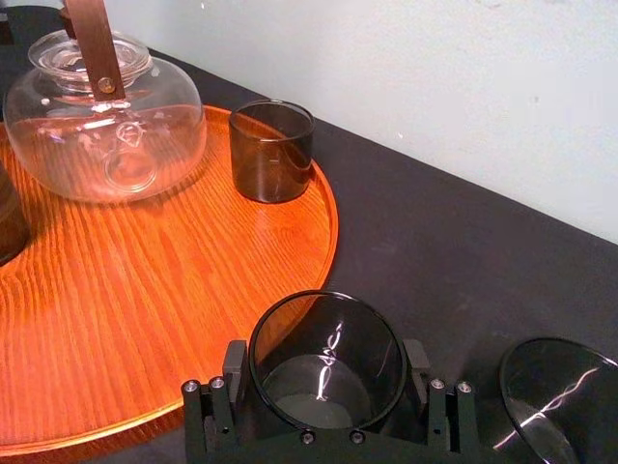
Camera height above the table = 19.9cm.
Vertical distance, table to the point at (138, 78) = 8.7cm.
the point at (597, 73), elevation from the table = 11.4cm.
